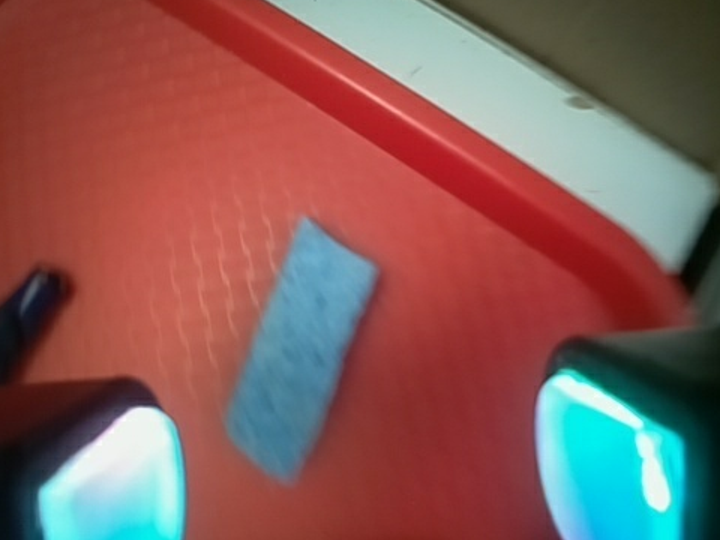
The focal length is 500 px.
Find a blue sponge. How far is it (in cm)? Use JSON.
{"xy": [275, 417], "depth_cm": 13.6}
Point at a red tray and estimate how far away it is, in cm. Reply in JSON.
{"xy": [131, 125], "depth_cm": 17.1}
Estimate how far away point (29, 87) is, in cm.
17.3
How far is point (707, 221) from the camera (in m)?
0.174
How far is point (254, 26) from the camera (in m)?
0.161
